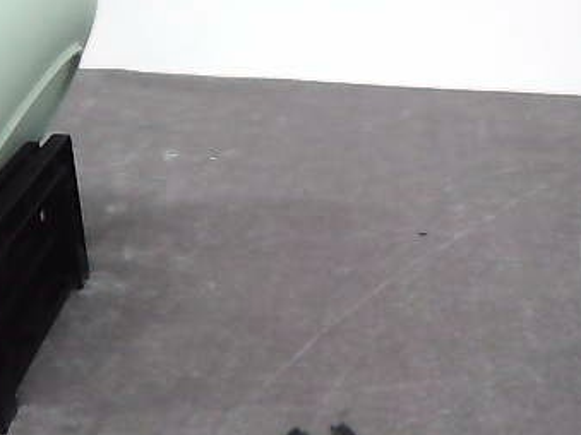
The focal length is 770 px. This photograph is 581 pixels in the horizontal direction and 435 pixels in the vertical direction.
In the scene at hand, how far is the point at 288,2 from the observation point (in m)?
0.683

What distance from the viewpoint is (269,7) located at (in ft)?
2.248

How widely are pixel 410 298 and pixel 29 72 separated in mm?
216

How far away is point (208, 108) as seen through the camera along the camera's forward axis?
626 millimetres

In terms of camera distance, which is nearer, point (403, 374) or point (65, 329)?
point (403, 374)

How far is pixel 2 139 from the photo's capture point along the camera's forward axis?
0.839 feet

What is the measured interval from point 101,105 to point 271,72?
16.3cm

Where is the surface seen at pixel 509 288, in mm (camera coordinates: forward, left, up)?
(400, -115, -37)

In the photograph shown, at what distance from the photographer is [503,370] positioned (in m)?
0.338

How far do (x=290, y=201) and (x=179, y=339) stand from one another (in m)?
0.156

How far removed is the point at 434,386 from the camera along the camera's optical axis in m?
0.329

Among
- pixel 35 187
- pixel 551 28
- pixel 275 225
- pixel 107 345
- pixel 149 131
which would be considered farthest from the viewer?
pixel 551 28

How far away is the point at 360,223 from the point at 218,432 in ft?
0.634

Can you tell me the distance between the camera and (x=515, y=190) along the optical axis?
509 mm

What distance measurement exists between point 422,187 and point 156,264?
0.191m

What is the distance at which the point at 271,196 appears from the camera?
0.491 m

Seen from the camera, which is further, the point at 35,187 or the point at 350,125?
the point at 350,125

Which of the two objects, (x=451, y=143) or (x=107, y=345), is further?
(x=451, y=143)

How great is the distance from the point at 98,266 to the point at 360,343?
14.8 cm

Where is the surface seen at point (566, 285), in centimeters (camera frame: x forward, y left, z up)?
(40.5, -14.6, -3.6)

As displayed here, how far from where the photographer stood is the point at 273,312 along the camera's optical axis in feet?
1.228

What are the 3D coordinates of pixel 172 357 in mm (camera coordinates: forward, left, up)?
(342, 52, -62)

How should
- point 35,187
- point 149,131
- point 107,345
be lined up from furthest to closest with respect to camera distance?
point 149,131, point 107,345, point 35,187
